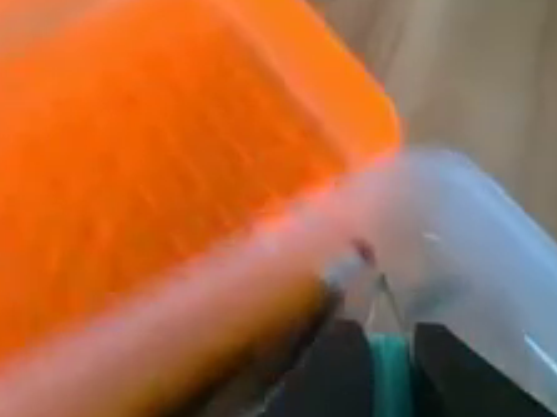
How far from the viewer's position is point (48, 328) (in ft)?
0.758

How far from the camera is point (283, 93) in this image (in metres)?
0.279

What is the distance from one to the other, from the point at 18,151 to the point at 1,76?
0.035 meters

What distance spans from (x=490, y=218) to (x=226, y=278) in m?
0.075

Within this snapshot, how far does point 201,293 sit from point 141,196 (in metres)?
0.049

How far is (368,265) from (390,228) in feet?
0.046

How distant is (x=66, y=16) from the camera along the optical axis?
0.959ft

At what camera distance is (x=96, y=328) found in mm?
217

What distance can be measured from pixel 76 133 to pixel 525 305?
0.154m

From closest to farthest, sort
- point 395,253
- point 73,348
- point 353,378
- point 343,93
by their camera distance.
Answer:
point 353,378
point 73,348
point 395,253
point 343,93

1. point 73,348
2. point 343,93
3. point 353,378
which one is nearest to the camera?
point 353,378

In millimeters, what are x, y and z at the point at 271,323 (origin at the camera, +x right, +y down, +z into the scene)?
(-2, 32, 223)

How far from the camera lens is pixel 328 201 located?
23.6 cm

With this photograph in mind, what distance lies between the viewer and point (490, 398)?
8.1cm

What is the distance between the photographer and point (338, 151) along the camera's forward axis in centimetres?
26.3

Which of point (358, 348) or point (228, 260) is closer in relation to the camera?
point (358, 348)

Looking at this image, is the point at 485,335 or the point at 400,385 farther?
the point at 485,335

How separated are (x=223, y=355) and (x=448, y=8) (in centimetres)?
17.2

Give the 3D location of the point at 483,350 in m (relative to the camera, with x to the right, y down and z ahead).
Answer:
(0.056, 0.039, 0.219)

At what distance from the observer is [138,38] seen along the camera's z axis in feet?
0.980

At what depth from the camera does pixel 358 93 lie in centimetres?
26.0

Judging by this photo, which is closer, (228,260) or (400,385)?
(400,385)

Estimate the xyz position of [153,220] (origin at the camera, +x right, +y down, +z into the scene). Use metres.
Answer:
(-0.038, 0.004, 0.251)
